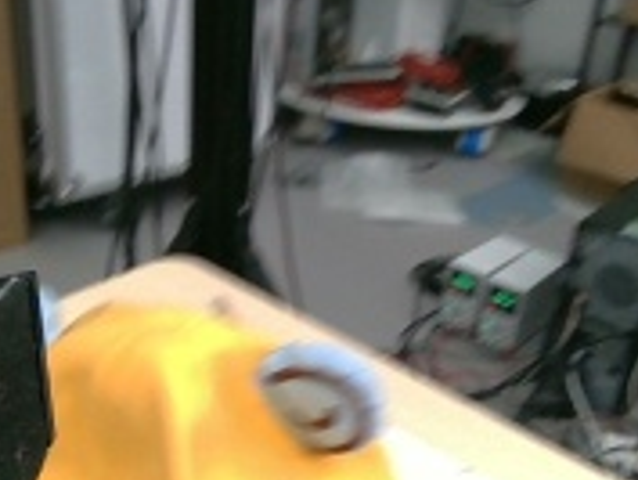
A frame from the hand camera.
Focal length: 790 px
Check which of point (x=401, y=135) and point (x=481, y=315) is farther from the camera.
point (x=401, y=135)
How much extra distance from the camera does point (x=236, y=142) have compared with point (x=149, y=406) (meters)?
1.11m
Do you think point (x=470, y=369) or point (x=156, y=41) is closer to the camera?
point (x=156, y=41)
